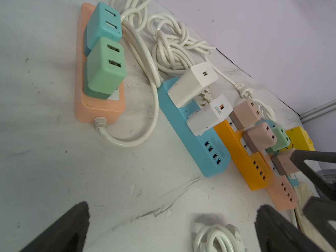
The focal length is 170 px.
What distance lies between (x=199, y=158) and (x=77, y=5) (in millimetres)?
296

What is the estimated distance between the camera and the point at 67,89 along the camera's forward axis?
0.687 feet

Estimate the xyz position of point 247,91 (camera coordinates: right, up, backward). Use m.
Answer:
(0.222, 0.093, -0.473)

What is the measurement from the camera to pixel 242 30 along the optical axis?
1.513 feet

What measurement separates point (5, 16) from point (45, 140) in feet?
0.494

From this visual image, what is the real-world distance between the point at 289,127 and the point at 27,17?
2.531ft

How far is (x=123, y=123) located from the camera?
235 mm

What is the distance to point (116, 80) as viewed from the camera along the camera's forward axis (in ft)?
0.560

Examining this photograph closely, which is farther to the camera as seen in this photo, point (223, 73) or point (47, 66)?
point (223, 73)

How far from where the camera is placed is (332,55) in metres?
0.520

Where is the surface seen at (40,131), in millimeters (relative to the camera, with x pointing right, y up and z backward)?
(-126, -5, -178)

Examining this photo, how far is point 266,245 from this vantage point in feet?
0.297

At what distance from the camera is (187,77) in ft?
0.757

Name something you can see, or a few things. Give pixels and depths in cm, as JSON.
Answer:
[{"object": "green plug", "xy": [105, 67], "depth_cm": 15.7}, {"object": "peach strip", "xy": [97, 108], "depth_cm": 18.8}, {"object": "teal plug", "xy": [103, 23], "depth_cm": 17.6}]

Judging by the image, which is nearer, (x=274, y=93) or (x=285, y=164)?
(x=285, y=164)

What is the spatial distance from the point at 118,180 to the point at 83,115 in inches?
3.08

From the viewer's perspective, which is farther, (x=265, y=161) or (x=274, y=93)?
(x=274, y=93)

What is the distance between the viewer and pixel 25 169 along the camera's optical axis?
16.1 cm
